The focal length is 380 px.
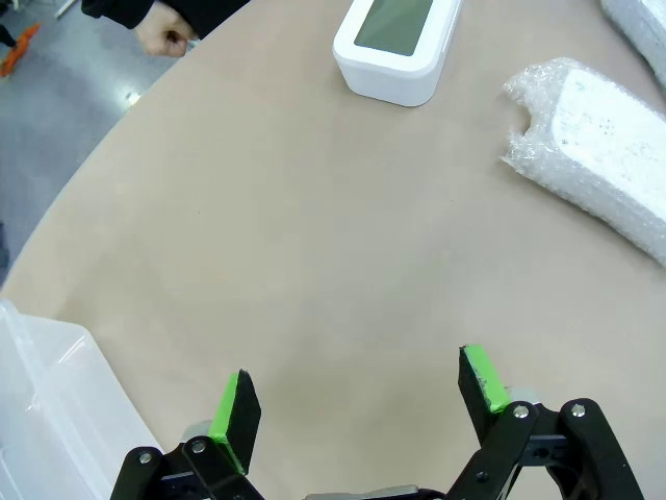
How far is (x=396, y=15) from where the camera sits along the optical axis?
0.717 ft

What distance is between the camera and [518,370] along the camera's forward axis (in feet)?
0.723

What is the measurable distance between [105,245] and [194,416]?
0.552 feet

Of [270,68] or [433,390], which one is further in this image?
[270,68]

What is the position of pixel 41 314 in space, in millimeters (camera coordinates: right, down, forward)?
(-305, 62, 308)

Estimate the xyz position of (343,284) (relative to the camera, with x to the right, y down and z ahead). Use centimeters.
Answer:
(0.8, 2.0, 25.0)

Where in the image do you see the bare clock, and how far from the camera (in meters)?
(398, 47), 0.215 meters

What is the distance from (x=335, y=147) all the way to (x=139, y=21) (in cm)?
39.5

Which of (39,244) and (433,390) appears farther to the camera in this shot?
(39,244)

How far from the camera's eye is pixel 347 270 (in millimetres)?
251

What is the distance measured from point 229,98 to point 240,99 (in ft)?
0.037

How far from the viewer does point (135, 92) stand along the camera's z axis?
1.447 meters

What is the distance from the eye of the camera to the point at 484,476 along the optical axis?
7.4cm

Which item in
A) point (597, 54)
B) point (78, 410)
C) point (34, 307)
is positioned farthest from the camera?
point (34, 307)

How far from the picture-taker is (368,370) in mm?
240

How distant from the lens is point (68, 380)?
210mm

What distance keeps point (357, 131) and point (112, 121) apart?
1.652 metres

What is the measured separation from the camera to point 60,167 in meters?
1.493

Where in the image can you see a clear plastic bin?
(42, 396)
